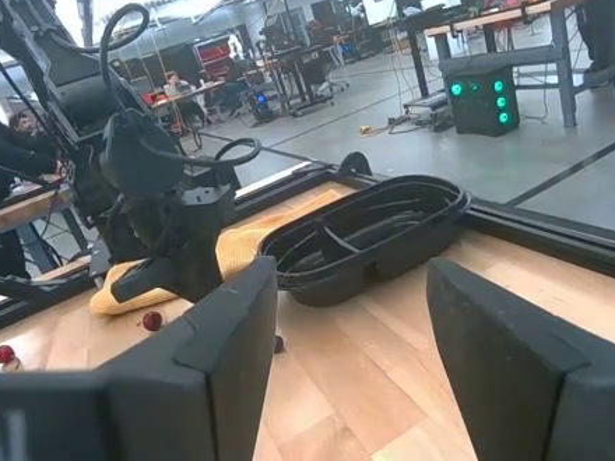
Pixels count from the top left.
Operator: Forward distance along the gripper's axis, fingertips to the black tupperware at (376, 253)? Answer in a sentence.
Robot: Along where the gripper points, the separation between its tips and the black tupperware at (376, 253) is 11.4 inches.
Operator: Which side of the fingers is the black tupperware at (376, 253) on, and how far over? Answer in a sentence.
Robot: Lining my fingers up with the black tupperware at (376, 253) takes a sideways move of 1.9 inches to the right.
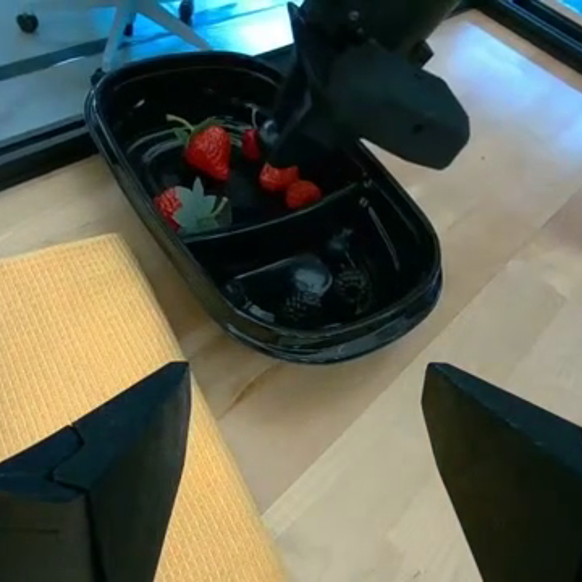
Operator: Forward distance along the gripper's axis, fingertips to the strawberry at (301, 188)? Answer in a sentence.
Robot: Along where the gripper points, the separation between its tips and the strawberry at (301, 188) is 10.2 inches.
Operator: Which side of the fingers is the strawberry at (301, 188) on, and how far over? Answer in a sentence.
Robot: Lining my fingers up with the strawberry at (301, 188) takes a sideways move of 0.9 inches to the right.
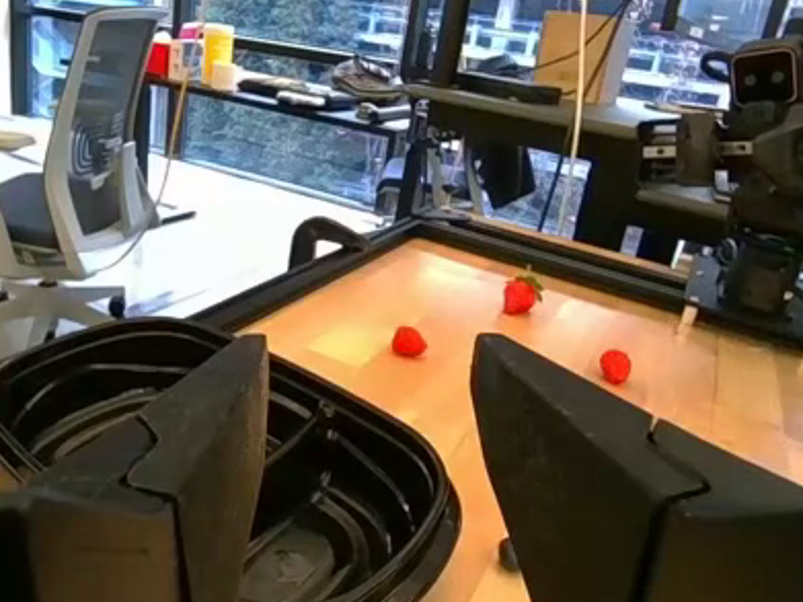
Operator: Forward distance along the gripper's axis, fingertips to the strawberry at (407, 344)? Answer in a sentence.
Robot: Along where the gripper points, the separation between its tips and the strawberry at (407, 344) is 14.5 inches.
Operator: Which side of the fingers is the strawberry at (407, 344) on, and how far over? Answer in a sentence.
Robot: Lining my fingers up with the strawberry at (407, 344) takes a sideways move of 2.6 inches to the right.
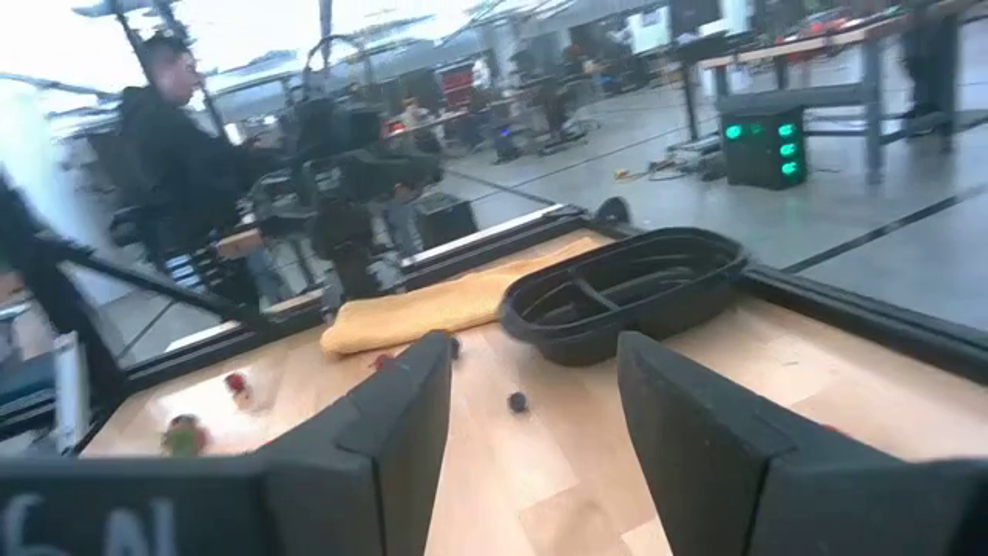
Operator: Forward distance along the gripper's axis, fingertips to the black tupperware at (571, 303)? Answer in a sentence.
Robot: Along where the gripper points, the separation between its tips and the black tupperware at (571, 303) is 14.5 inches.
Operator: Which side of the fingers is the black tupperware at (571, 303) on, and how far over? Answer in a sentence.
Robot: Lining my fingers up with the black tupperware at (571, 303) takes a sideways move of 2.7 inches to the right.
